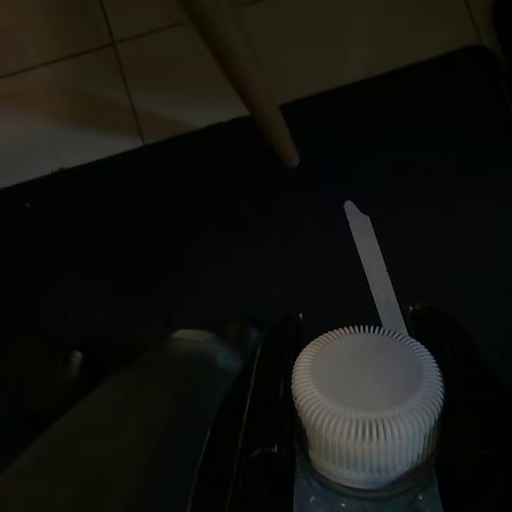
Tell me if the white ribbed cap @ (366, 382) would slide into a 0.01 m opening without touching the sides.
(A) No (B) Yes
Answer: (A) No
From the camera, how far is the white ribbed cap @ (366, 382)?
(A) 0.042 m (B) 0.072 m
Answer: (B) 0.072 m
